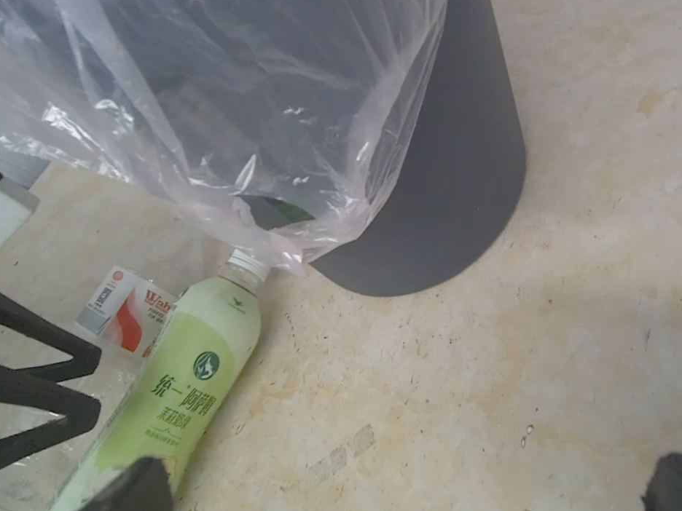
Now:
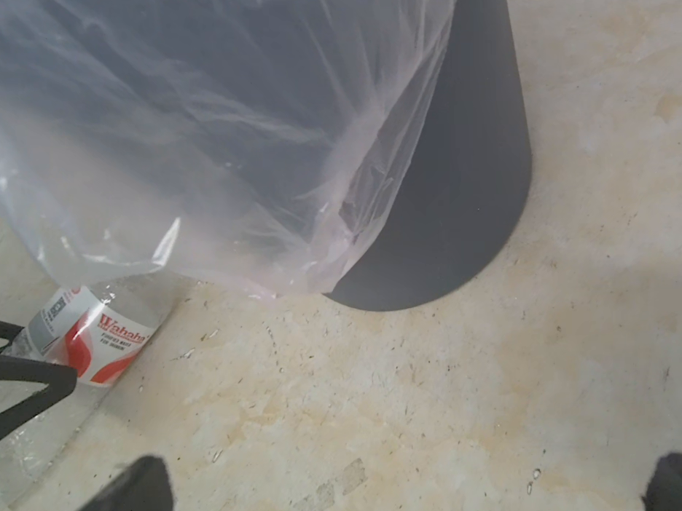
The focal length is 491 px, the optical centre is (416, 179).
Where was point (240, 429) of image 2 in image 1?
[261, 403]
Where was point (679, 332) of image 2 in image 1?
[659, 299]
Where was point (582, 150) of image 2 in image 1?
[572, 145]
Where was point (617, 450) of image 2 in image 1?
[603, 405]
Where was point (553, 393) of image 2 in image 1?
[545, 358]
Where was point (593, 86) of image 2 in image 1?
[582, 89]
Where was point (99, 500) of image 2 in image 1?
on the gripper
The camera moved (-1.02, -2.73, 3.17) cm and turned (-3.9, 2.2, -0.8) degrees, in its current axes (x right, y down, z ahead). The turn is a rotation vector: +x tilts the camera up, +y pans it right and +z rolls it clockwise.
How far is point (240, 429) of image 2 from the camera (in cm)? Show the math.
Match in image 1: (261, 403)
Lens distortion: small, but non-square pixels can throw off triangulation
Depth ≈ 30.2 cm
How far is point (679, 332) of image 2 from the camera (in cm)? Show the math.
Match in image 1: (659, 299)
Lens distortion: small, but non-square pixels can throw off triangulation
Depth ≈ 24.7 cm
